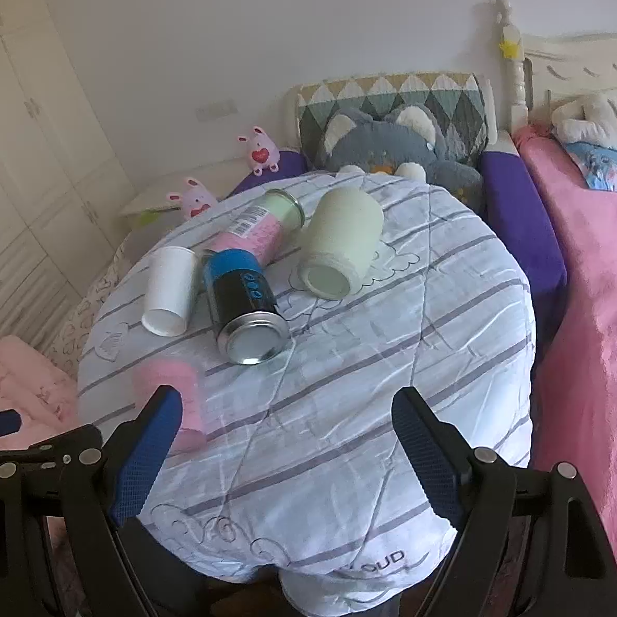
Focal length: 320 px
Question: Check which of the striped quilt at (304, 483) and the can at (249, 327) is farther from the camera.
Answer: the can

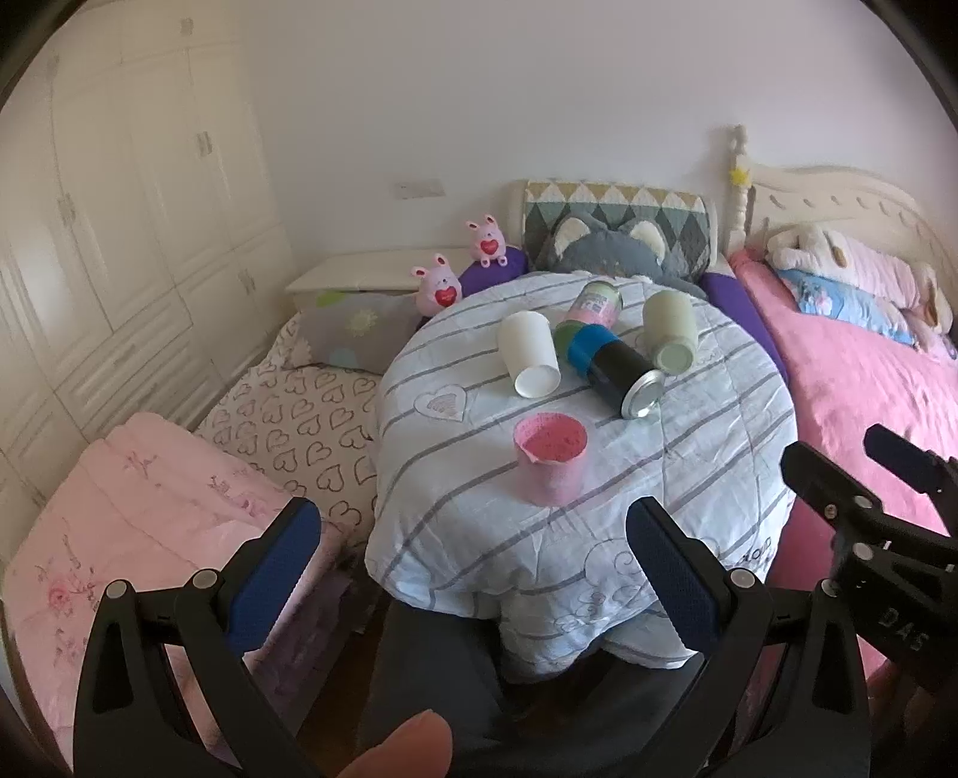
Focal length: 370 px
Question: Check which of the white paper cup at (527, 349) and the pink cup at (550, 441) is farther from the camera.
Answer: the white paper cup

